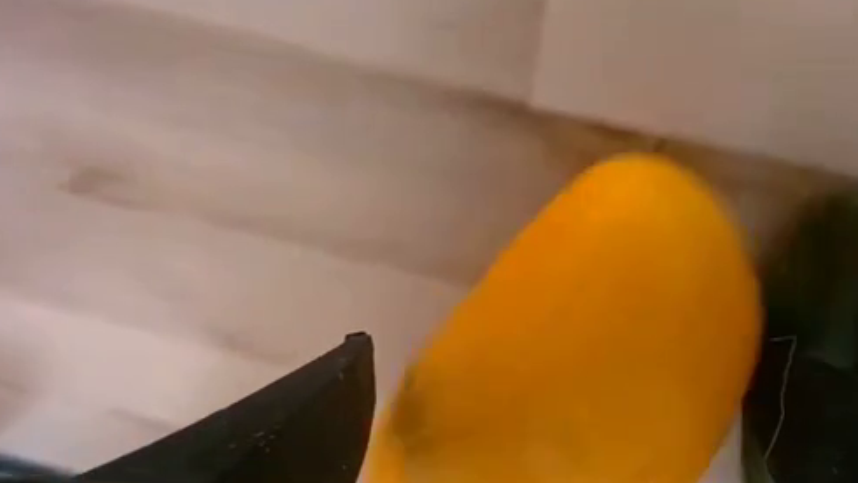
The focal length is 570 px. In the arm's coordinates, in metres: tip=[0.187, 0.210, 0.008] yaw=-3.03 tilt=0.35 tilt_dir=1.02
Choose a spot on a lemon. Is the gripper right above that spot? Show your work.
Lemon: at (568, 371)
Where the gripper would land: (568, 358)
Gap right in the image ≈ 0.002 m
Gap up in the image ≈ 0.015 m (as if seen from straight overhead; perspective puts the point's pixel below the landing spot)
Image right, in the arm's axes = (cos(yaw), sin(yaw)) = (cos(-3.03), sin(-3.03)) = (-0.994, -0.111)
Image up, in the arm's axes = (-sin(yaw), cos(yaw)) = (0.111, -0.994)
Move = gap right × image right + gap up × image up = 0.002 × (-0.994, -0.111) + 0.015 × (0.111, -0.994) = (0.000, -0.015) m
Goal = tip + move = (0.187, 0.210) + (0.000, -0.015) = (0.187, 0.195) m
Distance to move = √(0.000² + (-0.015)²) = 0.015 m
Lined up (within 0.02 m)? 0.015 < 0.02, so yes
